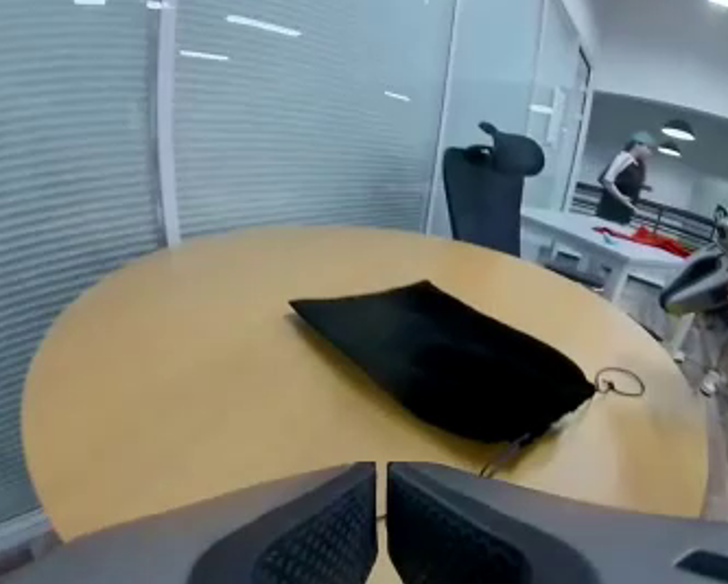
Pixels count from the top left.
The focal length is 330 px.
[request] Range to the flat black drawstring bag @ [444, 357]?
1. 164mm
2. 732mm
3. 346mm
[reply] 3. 346mm
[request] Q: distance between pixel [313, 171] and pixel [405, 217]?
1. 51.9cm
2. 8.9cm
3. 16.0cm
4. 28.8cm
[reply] 1. 51.9cm
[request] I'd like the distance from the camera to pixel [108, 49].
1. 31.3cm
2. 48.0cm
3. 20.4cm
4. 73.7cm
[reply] 2. 48.0cm
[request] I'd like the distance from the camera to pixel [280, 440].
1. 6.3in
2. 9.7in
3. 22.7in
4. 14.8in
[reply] 2. 9.7in
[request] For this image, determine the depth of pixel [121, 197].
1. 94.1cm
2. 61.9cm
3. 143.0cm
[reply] 2. 61.9cm
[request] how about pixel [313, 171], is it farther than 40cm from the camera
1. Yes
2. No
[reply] 1. Yes
